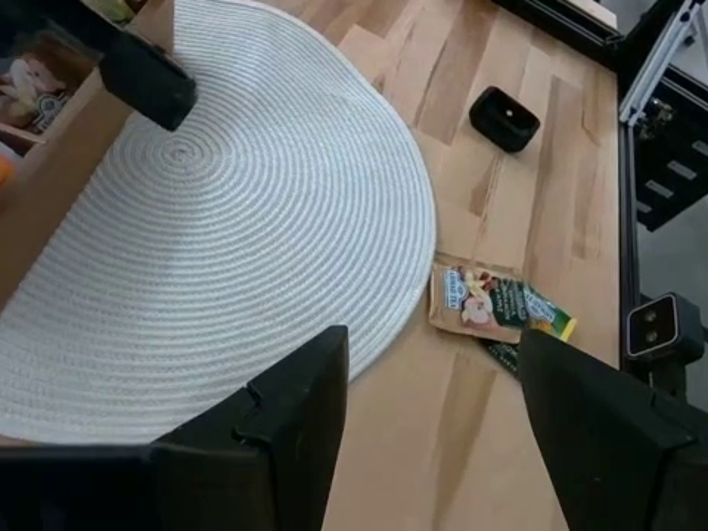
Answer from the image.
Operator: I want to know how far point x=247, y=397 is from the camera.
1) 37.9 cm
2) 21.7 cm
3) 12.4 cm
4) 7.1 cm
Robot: 4
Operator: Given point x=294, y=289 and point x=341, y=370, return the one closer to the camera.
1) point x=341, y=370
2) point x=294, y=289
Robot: 1
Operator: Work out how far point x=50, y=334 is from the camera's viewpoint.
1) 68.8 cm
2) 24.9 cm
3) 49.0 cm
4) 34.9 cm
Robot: 2
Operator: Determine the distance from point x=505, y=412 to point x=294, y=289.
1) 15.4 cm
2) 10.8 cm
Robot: 1
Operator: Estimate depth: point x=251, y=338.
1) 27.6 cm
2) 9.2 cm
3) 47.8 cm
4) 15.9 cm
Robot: 1
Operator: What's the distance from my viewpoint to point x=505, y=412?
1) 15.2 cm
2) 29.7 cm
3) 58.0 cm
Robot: 2
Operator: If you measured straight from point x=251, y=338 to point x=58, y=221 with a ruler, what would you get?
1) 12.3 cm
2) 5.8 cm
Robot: 1
